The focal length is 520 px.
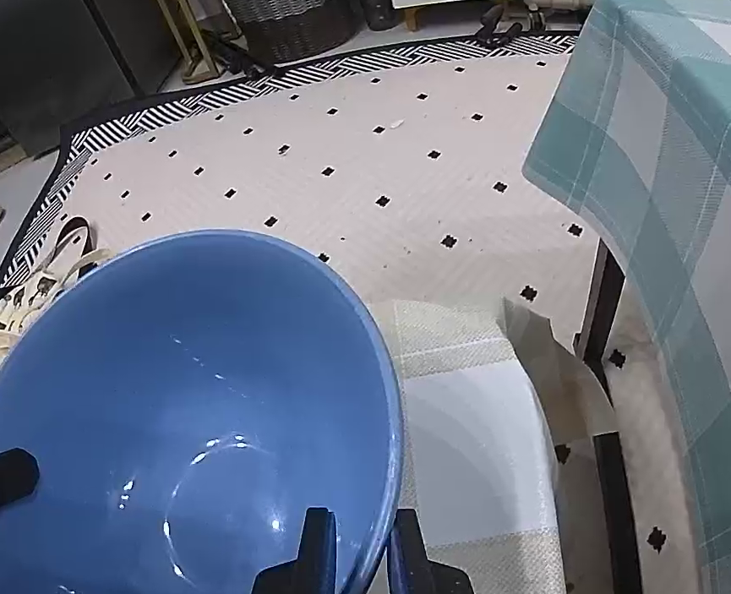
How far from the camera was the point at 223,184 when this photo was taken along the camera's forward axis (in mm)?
1125

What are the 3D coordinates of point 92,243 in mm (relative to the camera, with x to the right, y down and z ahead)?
(-644, -152, 1121)

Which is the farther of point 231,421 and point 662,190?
point 662,190

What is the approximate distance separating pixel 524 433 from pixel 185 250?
0.166m

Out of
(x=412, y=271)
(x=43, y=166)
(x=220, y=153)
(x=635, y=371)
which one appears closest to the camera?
(x=635, y=371)

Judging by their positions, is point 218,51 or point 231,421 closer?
point 231,421

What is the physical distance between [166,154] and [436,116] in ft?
2.294

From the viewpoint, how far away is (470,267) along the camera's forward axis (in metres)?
0.828

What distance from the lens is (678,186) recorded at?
0.283 meters

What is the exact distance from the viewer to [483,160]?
3.267 feet

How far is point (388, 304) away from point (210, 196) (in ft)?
3.022

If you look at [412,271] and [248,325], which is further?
[412,271]

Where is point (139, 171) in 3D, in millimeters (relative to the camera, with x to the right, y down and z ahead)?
(-590, -355, 1273)

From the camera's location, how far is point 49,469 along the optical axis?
0.179 meters

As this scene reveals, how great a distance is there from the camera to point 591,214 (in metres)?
0.440

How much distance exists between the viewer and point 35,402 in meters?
0.185

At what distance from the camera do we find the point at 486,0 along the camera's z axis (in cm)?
144.3

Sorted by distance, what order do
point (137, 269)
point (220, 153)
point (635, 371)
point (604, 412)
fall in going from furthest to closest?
point (220, 153), point (635, 371), point (604, 412), point (137, 269)

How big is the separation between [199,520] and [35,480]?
7.2 centimetres

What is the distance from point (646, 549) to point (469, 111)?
955 millimetres

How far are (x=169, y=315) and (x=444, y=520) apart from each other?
14.5 cm

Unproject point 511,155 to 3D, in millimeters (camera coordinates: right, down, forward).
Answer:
(289, -293, 994)

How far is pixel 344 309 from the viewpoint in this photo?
0.165 metres
